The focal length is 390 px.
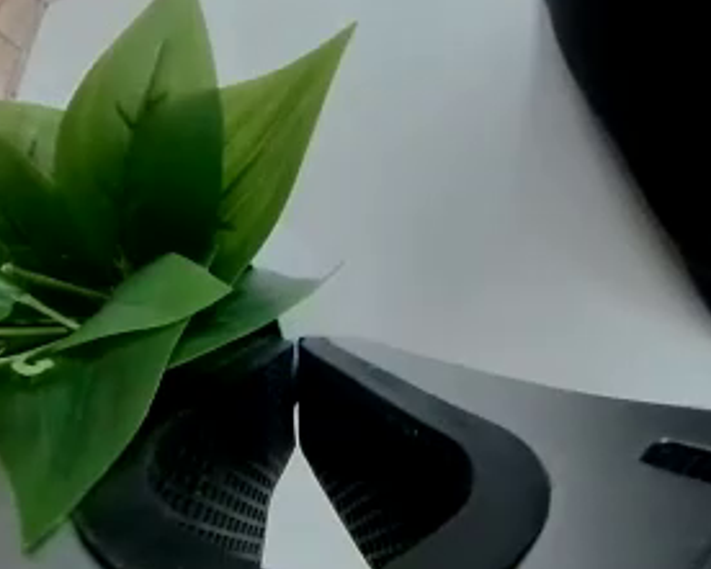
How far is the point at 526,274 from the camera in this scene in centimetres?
28.0

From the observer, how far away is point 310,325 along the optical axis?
28.2cm

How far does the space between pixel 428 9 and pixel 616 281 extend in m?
0.295

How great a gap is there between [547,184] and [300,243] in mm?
195

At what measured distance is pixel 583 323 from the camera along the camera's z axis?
27.3 centimetres

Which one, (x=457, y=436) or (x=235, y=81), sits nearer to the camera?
(x=457, y=436)

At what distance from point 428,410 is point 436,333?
0.657 ft

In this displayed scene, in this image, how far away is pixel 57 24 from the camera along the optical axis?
359 mm

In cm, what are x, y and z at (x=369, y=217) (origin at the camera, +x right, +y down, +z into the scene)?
(1.1, -4.9, 29.3)

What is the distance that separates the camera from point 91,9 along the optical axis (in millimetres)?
358

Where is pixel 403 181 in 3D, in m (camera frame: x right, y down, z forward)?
(0.038, -0.077, 0.296)

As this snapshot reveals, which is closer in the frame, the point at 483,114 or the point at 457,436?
the point at 457,436

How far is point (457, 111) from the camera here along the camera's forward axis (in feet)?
0.991

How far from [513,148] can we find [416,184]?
3.40 inches

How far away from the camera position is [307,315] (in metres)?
0.283

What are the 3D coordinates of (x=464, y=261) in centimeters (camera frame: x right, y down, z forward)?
(7.8, -1.5, 28.4)

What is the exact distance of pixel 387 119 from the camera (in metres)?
0.305

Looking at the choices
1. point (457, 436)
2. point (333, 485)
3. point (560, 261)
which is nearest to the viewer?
point (457, 436)

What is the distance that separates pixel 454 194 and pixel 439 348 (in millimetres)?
112

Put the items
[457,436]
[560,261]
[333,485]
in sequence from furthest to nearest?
[560,261]
[333,485]
[457,436]

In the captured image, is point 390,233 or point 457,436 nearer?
point 457,436

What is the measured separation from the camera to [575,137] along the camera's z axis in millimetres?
291

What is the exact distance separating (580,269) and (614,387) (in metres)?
0.086
